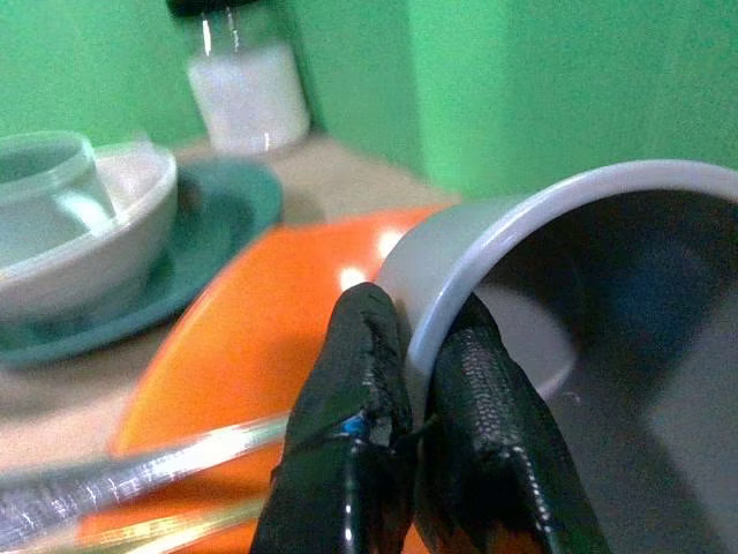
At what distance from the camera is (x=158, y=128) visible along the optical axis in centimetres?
51.9

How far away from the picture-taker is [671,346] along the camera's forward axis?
4.79 inches

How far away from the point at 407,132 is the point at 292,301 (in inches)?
7.55

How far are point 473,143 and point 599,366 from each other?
0.180 metres

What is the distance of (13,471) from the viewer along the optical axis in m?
0.204

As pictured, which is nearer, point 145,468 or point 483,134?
point 145,468

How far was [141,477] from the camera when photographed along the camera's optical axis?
0.455 ft

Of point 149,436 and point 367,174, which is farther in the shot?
point 367,174

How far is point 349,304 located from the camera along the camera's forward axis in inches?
3.15

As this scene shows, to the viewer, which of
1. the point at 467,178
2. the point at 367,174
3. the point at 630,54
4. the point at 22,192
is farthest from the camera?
the point at 367,174

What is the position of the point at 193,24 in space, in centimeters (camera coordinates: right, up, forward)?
(-15.6, 21.1, 40.8)

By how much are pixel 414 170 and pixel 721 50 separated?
0.212 metres

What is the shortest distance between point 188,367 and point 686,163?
0.171 metres

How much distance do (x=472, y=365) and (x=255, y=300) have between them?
151mm

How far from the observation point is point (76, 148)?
0.285m

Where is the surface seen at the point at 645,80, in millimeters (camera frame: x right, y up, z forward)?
(109, 75, 188)

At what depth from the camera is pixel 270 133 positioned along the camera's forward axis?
46.2 centimetres

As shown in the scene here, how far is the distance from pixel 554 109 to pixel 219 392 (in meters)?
0.200

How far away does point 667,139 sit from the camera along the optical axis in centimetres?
18.9

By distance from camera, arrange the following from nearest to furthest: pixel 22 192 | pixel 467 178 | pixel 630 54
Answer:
pixel 630 54, pixel 22 192, pixel 467 178

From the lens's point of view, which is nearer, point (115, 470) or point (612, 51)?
point (115, 470)

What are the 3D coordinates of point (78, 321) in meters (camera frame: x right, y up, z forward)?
(-0.155, -0.029, 0.246)

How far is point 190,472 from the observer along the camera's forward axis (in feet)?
0.476
